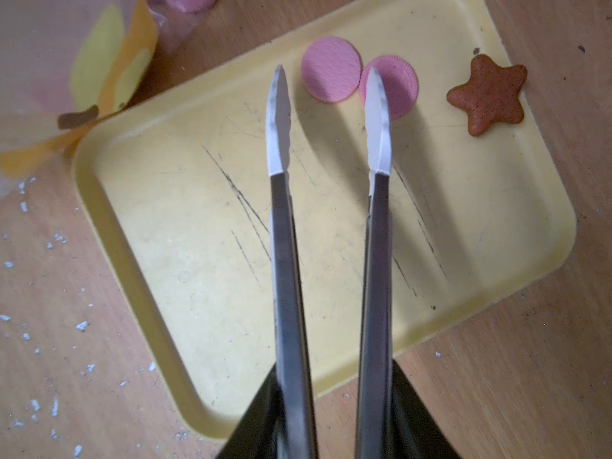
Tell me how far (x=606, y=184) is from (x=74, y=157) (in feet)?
1.26

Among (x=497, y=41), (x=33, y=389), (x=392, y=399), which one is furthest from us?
(x=33, y=389)

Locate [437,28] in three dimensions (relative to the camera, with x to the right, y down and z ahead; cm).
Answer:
(9.8, -13.9, 18.1)

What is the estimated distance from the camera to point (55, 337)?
0.657 ft

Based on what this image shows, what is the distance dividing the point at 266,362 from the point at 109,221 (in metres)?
0.14

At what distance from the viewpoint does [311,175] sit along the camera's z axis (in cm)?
18.7

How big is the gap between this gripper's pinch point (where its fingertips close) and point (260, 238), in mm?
112

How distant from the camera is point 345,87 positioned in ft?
0.60

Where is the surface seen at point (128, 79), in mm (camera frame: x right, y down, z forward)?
(-104, -82, 160)

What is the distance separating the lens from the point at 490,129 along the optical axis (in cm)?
17.9

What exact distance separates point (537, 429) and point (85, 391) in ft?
1.09

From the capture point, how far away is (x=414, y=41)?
18.2 cm

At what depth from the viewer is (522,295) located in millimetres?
181

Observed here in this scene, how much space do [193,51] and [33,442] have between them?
0.925 ft

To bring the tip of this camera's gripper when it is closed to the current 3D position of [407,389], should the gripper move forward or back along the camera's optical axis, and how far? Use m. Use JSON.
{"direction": "back", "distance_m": 0.019}

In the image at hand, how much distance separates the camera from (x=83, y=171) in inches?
7.52

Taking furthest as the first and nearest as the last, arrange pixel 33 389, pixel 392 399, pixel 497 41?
pixel 33 389
pixel 497 41
pixel 392 399

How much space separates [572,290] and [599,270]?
0.03 m

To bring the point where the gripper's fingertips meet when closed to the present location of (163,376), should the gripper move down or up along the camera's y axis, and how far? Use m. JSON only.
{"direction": "down", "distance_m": 0.042}

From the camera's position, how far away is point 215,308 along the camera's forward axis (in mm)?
192

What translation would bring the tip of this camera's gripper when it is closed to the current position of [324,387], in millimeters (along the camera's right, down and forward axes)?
(5, 55, 89)

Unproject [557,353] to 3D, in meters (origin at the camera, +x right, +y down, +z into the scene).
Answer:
(0.191, 0.088, 0.179)

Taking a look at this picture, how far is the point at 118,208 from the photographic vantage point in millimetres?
195

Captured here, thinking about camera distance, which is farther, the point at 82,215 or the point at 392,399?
the point at 82,215

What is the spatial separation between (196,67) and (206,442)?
0.25 meters
